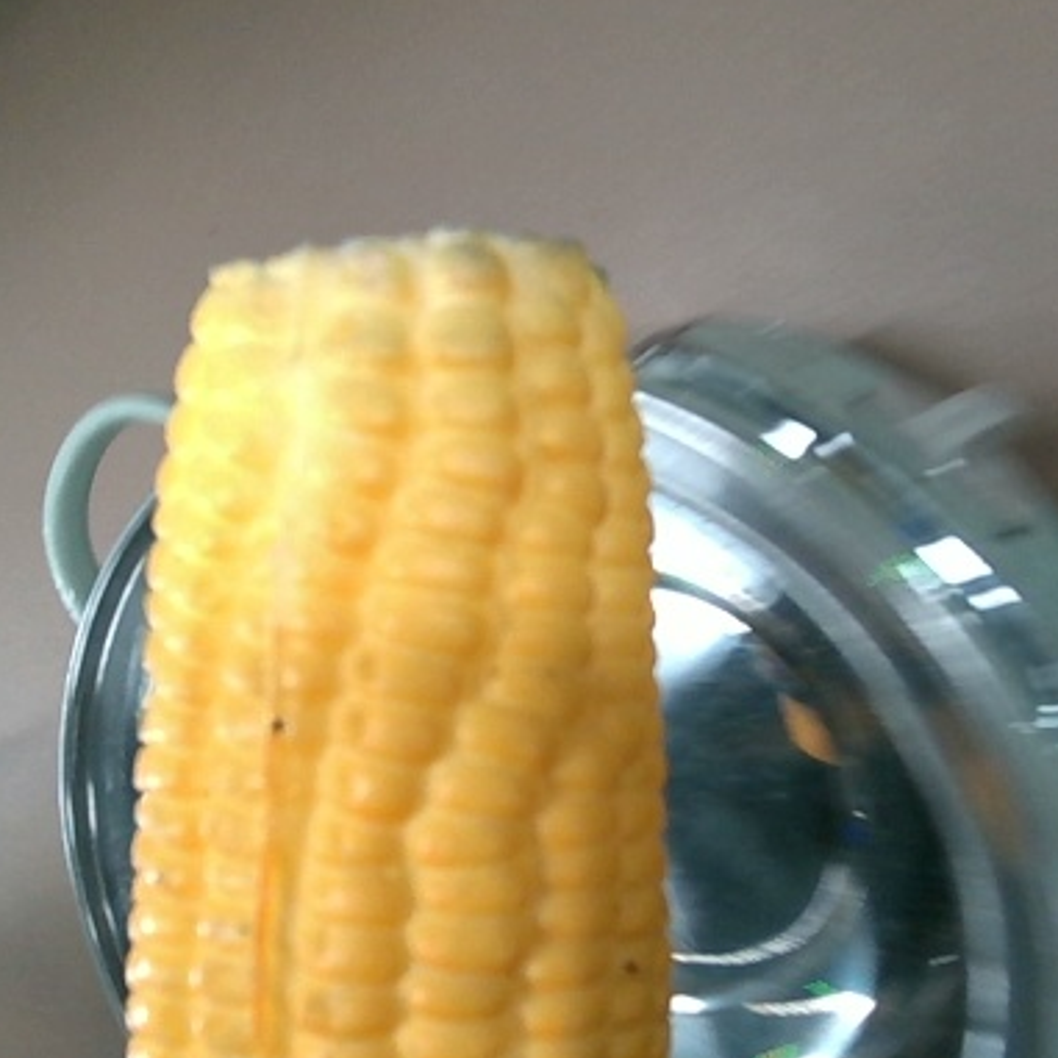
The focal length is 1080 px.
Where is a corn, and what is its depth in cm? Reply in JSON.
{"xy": [398, 920], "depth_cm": 8.4}
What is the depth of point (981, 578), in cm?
18.9
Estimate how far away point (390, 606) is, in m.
0.08
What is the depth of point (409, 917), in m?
0.08
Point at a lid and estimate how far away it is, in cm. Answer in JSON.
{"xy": [898, 676], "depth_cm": 18.5}
